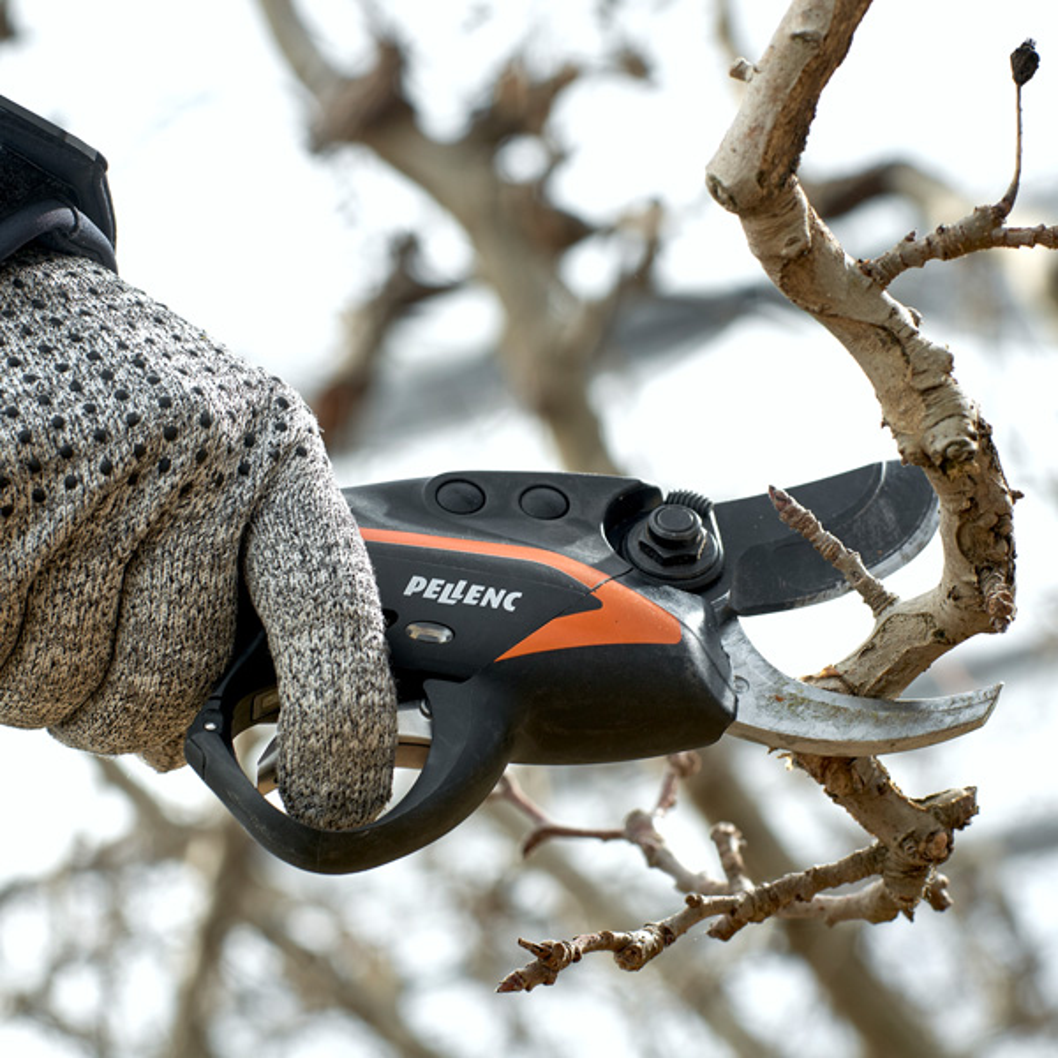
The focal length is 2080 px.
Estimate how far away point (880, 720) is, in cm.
51.9
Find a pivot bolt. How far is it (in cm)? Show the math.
Position in the image: (674, 545)
Edge pixels: (635, 528), (718, 566)
Size in pixels = √((718 - 635)² + (566 - 528)²) = 91 px
True size ≈ 2.4 cm
Depth = focal length · true size / size in pixels = 2080 · 2.4 / 91 = 54.9 cm
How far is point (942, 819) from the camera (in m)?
0.558
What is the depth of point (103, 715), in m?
0.525
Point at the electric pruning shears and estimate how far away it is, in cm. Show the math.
Position in the image: (581, 639)
Edge pixels: (193, 730), (926, 540)
Size in pixels = √((926 - 193)² + (730 - 540)²) = 757 px
True size ≈ 19.2 cm
Depth = focal length · true size / size in pixels = 2080 · 19.2 / 757 = 52.8 cm
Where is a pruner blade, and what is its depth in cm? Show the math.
Position in the image: (834, 711)
Edge pixels: (736, 690), (976, 729)
Size in pixels = √((976 - 736)² + (729 - 690)²) = 243 px
True size ≈ 6.1 cm
Depth = focal length · true size / size in pixels = 2080 · 6.1 / 243 = 52.2 cm
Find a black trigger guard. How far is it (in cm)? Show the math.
Position in the image: (394, 831)
Edge pixels: (193, 767), (499, 774)
Size in pixels = √((499 - 193)² + (774 - 767)²) = 306 px
True size ≈ 7.4 cm
Depth = focal length · true size / size in pixels = 2080 · 7.4 / 306 = 50.3 cm
